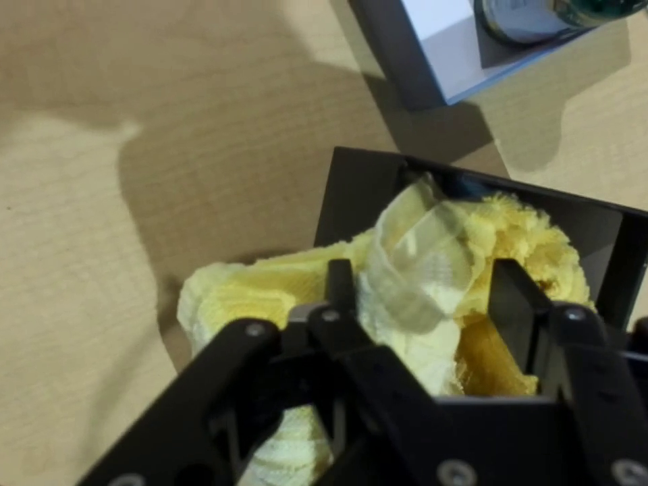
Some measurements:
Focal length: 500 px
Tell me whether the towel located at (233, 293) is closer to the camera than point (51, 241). Yes
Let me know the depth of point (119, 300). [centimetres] ~27.6 centimetres
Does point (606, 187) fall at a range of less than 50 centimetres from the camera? Yes
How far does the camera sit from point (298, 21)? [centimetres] ~26.3 centimetres
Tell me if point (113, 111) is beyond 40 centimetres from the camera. No
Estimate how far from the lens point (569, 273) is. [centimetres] ~20.5 centimetres
